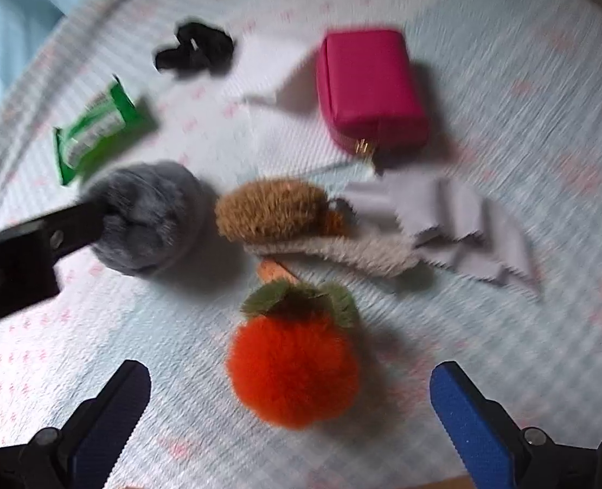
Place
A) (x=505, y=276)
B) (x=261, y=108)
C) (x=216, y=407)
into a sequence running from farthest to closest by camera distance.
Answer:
1. (x=261, y=108)
2. (x=216, y=407)
3. (x=505, y=276)

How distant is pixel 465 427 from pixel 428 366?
111 mm

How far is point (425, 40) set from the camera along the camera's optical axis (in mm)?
240

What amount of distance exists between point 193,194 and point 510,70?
28.2 centimetres

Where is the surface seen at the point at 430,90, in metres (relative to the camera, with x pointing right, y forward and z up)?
(0.102, 0.227, 0.122)

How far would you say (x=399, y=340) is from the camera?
0.194 meters

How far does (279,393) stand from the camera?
154mm

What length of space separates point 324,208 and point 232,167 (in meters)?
0.095

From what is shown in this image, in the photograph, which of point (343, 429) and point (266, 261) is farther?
point (266, 261)

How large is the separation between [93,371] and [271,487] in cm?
17.9

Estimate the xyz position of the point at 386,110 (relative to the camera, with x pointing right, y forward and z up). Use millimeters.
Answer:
(53, 187, 82)

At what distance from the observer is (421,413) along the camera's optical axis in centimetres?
17.8

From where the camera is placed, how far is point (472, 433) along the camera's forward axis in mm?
75

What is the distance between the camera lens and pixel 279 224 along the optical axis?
0.183 m

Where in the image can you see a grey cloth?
[455, 220]

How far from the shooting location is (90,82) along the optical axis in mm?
324

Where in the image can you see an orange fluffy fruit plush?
(294, 367)

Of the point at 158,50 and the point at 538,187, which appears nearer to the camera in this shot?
the point at 538,187

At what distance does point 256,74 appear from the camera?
240 millimetres
